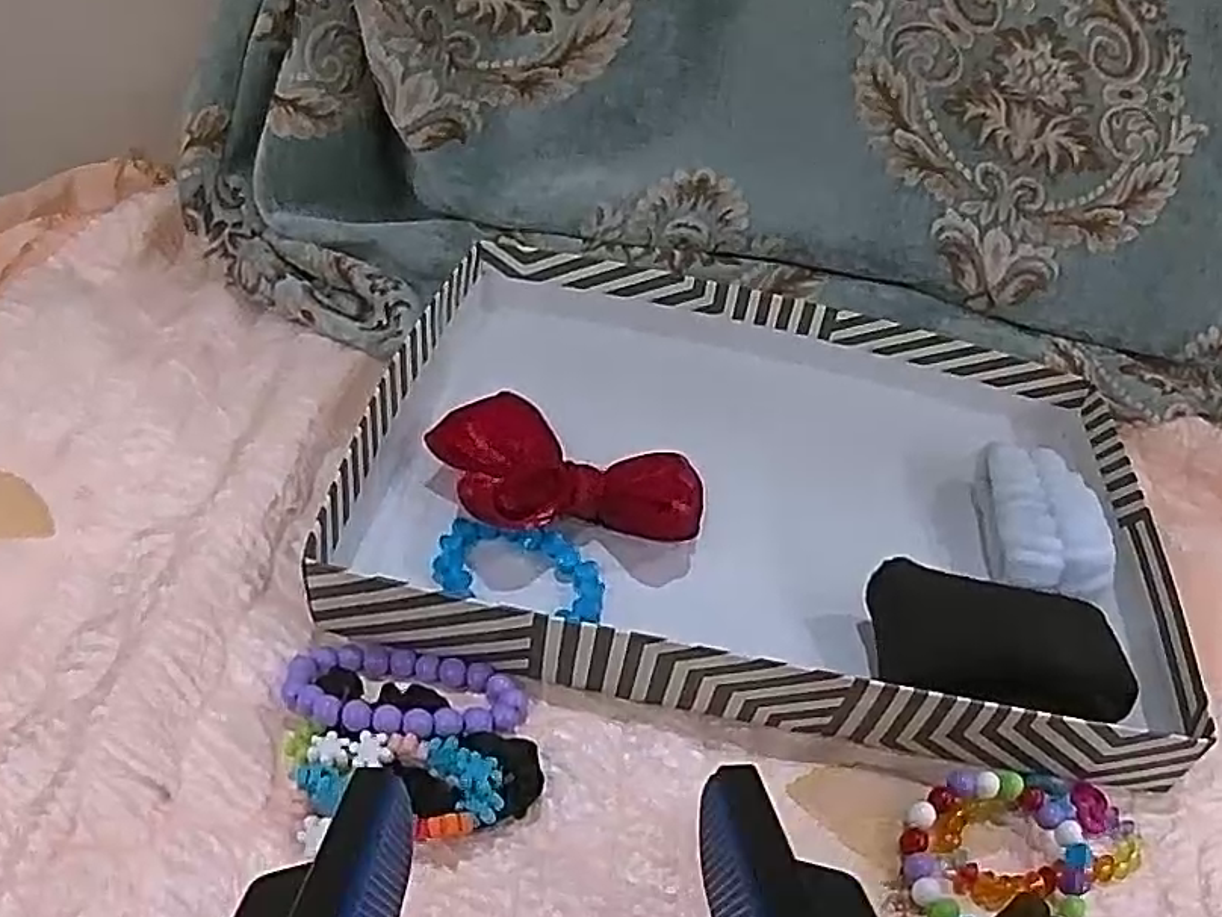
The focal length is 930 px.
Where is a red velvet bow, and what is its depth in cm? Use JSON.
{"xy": [502, 448], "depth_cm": 35.3}
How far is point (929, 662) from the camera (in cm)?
29.6
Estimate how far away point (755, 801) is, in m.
0.11
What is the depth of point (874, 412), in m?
0.43
